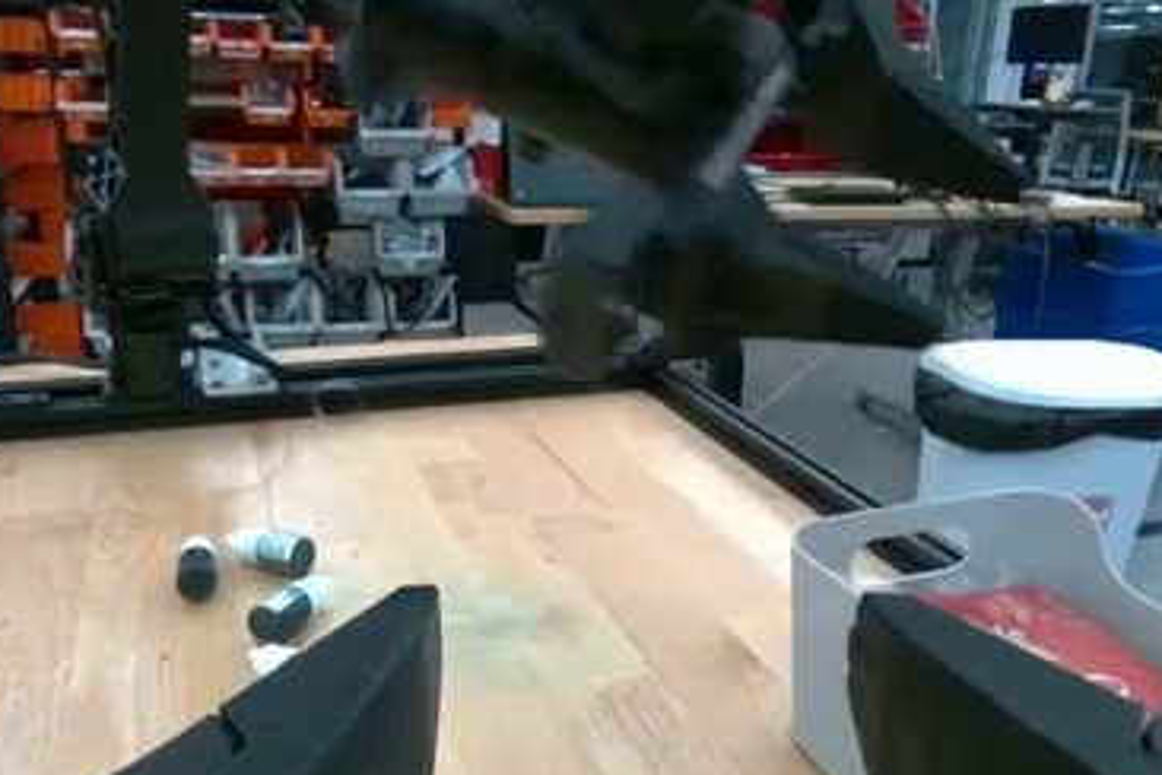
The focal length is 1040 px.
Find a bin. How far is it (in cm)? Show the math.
Location: (1049, 414)
Endpoints: (916, 384), (1157, 465)
Apparent span = √((1157 - 916)² + (465 - 384)²) = 254 px
Actual span ≈ 41.8 cm
Distance from the camera = focal length × actual span / apparent span = 1040 × 41.8 / 254 = 171.1 cm
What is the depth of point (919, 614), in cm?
9.8
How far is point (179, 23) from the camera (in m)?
0.583
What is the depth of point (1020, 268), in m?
2.788
